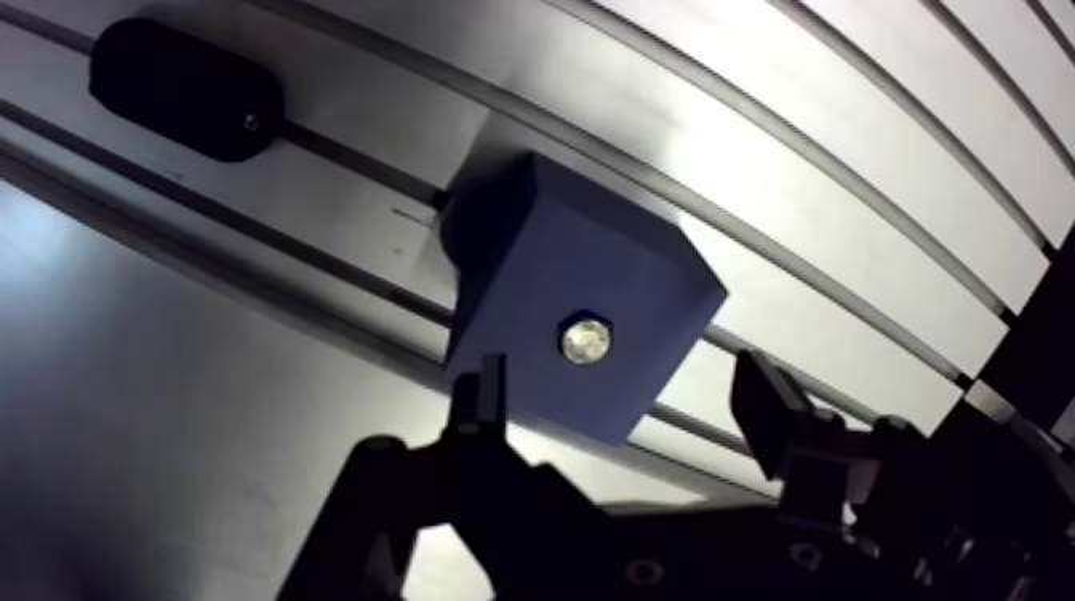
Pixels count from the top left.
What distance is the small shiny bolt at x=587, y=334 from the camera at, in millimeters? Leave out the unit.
207

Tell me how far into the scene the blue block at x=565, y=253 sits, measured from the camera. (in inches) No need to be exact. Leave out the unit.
8

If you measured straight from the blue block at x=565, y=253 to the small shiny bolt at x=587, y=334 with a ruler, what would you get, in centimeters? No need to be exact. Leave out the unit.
3

